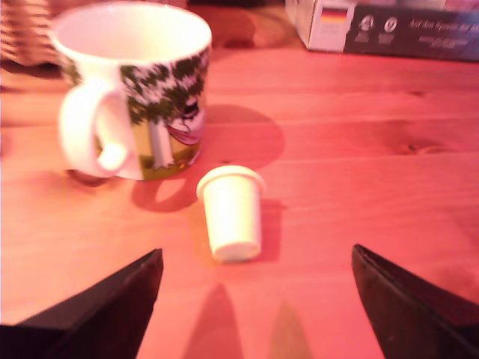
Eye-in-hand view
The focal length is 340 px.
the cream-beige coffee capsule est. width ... 1.1 inches
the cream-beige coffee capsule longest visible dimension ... 1.9 inches
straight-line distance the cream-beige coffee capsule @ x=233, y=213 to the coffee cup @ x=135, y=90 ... 2.9 inches
